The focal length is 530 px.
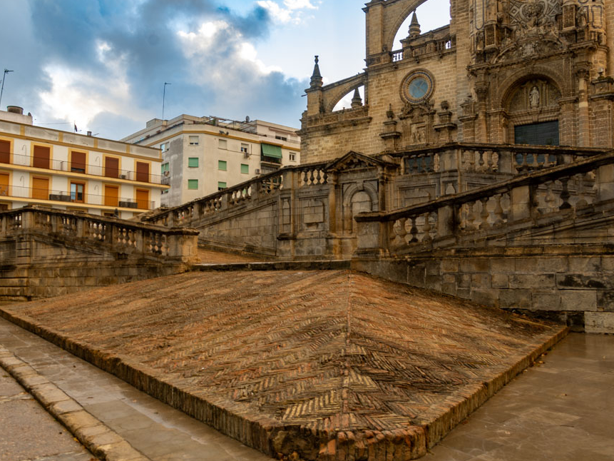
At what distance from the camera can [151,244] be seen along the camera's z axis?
46.3 feet

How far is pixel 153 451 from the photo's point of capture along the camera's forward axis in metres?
3.72

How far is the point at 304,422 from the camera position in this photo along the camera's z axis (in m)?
3.48

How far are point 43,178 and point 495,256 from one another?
4303 cm

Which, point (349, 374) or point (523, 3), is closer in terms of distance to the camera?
point (349, 374)

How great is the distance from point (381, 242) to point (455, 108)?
2118cm

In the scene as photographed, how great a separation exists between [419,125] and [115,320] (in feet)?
80.1

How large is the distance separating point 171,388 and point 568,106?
2414cm

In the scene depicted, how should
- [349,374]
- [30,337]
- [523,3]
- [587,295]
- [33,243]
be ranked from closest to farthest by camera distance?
[349,374], [587,295], [30,337], [33,243], [523,3]

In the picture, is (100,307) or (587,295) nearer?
(587,295)

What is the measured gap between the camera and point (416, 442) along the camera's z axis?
3362mm

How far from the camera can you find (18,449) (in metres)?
3.93

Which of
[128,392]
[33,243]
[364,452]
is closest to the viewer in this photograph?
[364,452]

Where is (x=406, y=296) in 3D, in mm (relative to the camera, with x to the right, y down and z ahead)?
(1504, 999, 7988)

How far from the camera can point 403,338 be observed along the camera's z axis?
17.9ft

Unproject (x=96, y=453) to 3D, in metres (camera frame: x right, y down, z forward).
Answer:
(-1.47, 1.56, 3.72)

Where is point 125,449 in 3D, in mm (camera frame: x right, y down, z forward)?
(-1262, 1517, 3686)

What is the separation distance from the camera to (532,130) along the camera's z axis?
84.5 feet

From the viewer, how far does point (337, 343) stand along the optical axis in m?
4.88

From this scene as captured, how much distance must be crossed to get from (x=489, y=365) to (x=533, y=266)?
346cm

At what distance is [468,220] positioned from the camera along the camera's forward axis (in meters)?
9.45

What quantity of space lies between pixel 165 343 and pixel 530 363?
429 centimetres

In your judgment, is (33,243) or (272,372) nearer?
(272,372)
